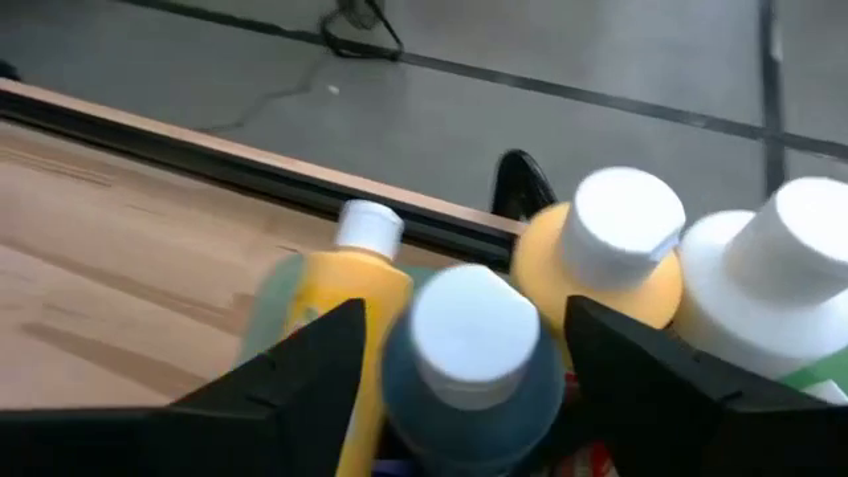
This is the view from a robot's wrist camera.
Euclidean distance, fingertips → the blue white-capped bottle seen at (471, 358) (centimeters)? Around 2.2 cm to the blue white-capped bottle seen at (471, 358).
